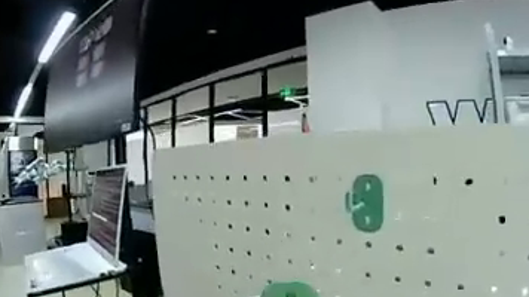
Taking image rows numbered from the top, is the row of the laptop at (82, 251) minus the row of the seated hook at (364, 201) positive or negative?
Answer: positive
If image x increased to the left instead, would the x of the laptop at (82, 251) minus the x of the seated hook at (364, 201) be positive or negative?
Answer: positive
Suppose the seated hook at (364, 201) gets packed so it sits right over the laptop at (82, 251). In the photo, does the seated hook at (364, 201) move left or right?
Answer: left
